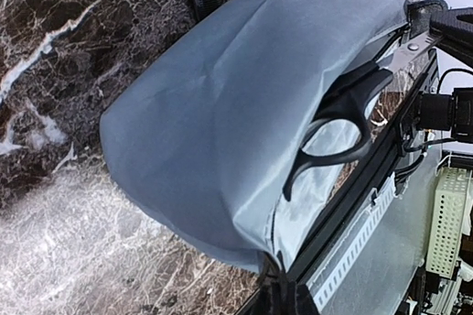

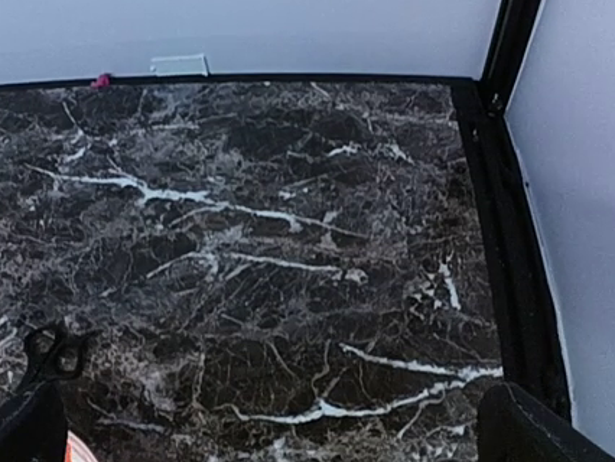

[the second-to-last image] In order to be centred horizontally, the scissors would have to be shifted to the left.
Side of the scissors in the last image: left.
